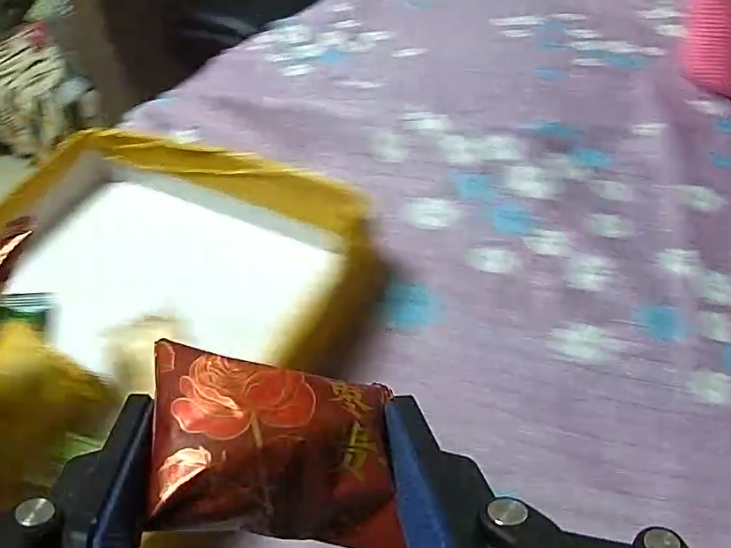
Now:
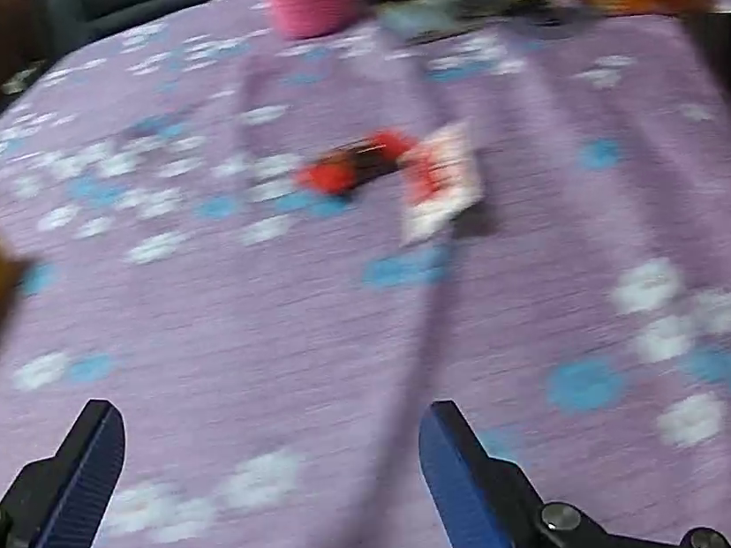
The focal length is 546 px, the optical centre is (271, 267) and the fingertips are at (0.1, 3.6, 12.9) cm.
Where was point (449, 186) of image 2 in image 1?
out of view
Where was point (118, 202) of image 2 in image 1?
[530, 239]
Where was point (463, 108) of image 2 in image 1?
out of view
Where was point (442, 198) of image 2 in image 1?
out of view
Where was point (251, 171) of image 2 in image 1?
[699, 284]
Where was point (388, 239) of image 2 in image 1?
out of view
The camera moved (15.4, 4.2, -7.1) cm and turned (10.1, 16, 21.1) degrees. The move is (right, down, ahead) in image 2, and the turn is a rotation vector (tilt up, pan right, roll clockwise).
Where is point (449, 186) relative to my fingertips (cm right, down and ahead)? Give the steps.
In image 1: out of view, so can't triangulate
Depth by eye: about 23.7 cm
Right of the camera: about 8.1 cm
Down from the camera: about -3.7 cm
Offset = (right, down, depth) - fingertips = (8.1, -3.7, 23.7) - (0.1, 3.6, 12.9) = (8.0, -7.3, 10.8) cm
Would closing now pinch that exact spot? no
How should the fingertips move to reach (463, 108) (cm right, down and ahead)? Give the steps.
In image 1: out of view, so can't triangulate
Depth by eye: about 30.5 cm
Right of the camera: about 11.6 cm
Down from the camera: about -9.5 cm
Offset = (right, down, depth) - fingertips = (11.6, -9.5, 30.5) - (0.1, 3.6, 12.9) = (11.5, -13.1, 17.6) cm
Would closing now pinch that exact spot? no
